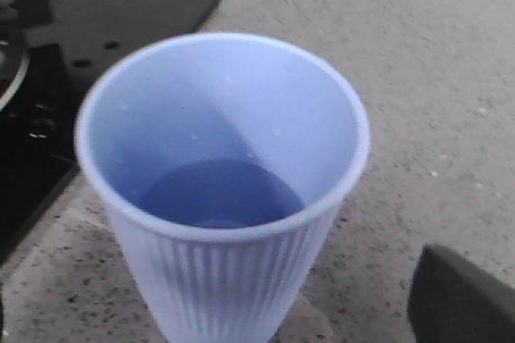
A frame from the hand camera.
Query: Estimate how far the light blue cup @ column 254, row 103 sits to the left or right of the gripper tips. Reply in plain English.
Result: Seen from the wrist camera, the light blue cup @ column 254, row 103 is offset from the fingertips by 1.6cm to the right.
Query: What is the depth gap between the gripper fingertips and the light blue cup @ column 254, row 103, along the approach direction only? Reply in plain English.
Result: Along where the gripper points, the separation between its tips and the light blue cup @ column 254, row 103 is 9.6cm.
